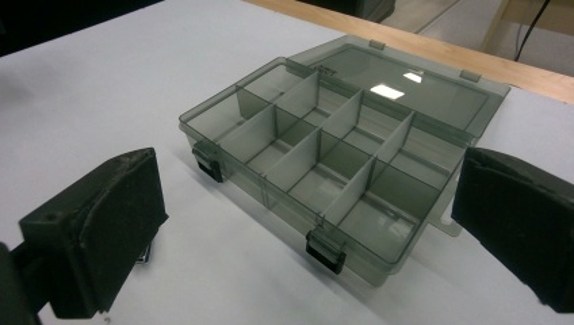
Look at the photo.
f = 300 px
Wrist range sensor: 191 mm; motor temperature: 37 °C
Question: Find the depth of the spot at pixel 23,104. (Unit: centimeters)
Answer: 33.7 cm

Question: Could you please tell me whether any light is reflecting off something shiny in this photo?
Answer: Yes, there are bright reflections on the transparent lid.

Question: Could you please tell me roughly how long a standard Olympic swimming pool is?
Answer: 50 metres

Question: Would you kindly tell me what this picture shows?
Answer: An open, see-through plastic organiser with empty compartments sits on a pale table between two dark gripper fingers.

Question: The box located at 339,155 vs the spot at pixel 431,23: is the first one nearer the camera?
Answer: Yes

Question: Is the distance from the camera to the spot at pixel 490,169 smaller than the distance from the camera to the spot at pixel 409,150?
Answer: Yes

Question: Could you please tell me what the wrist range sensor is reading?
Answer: 191 mm

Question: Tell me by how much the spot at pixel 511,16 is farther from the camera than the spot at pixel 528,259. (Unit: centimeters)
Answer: 108.3 cm

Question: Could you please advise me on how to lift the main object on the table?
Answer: Gently, by the sides of its base.

